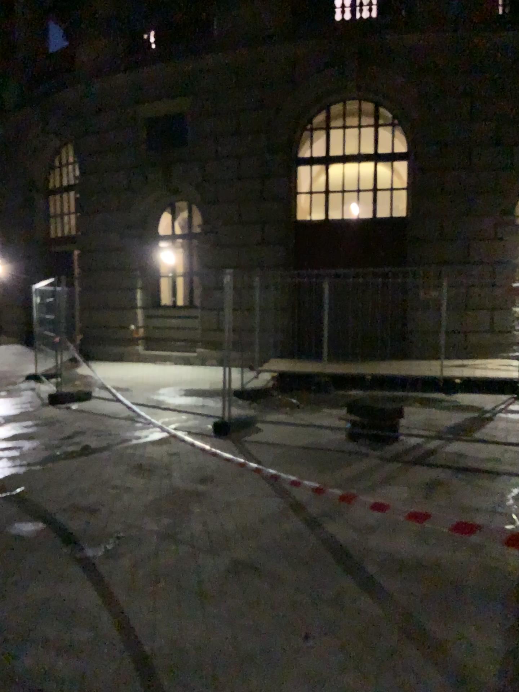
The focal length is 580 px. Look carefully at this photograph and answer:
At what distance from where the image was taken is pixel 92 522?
3.92m

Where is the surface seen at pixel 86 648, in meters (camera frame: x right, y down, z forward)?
(-0.73, 1.32, 2.46)

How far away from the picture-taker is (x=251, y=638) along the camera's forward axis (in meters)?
2.58

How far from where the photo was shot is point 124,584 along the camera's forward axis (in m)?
3.04

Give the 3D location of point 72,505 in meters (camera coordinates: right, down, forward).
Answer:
(-1.36, 1.22, 4.23)

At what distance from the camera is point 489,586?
3.13 meters

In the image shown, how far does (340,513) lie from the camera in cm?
423

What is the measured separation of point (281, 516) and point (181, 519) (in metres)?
0.71

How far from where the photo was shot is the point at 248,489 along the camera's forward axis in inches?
189

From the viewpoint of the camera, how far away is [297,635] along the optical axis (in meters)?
2.61

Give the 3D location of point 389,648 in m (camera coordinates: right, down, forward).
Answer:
(0.57, 1.35, 2.52)

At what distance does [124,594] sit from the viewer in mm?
2922

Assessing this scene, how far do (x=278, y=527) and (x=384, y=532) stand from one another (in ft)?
2.34

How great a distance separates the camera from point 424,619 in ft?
9.07
